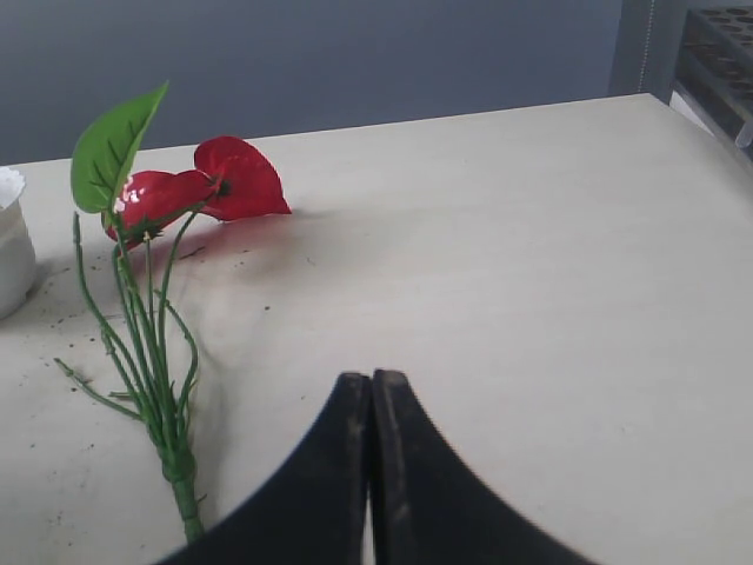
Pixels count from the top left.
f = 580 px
Euclidean distance to the flower at (x=247, y=181) from fingertips: 16.8 in
